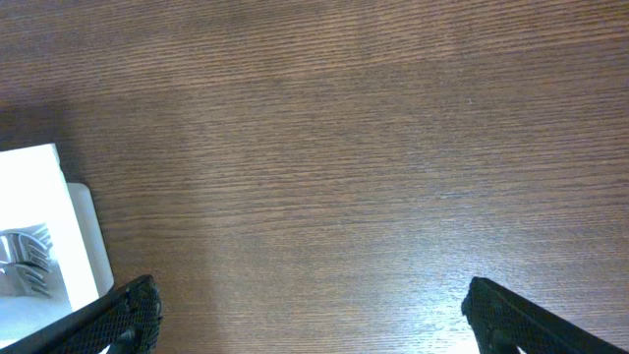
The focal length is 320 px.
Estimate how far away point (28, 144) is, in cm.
23.1
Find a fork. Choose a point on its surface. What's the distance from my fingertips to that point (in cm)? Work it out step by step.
Where the fingertips would meet: at (310, 293), depth ≈ 9.5 cm
Fork: at (23, 249), depth ≈ 23.0 cm
Forward = object depth − fingertip depth = 23.0 − 9.5 = 13.5 cm
Right of the fingertips ≈ -21.0 cm
Down from the fingertips ≈ 1.9 cm
Distance = √(forward² + right² + down²) = √(13.5² + (-21.0)² + 1.9²) = 25.0 cm
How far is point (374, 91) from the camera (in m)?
0.207
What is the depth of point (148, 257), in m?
0.236
